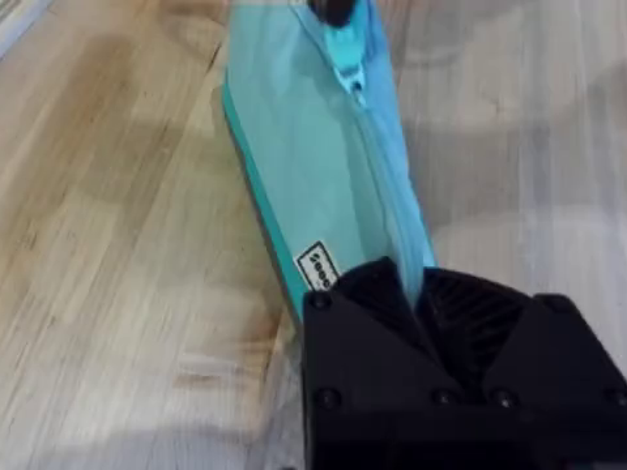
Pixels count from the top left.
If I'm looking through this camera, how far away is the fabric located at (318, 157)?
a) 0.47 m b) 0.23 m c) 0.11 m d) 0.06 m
b
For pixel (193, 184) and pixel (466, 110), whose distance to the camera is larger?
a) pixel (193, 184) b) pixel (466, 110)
b
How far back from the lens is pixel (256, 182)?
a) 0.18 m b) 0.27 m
b
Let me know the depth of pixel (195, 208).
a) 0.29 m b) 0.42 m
a
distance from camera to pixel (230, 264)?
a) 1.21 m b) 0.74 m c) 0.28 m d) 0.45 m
c
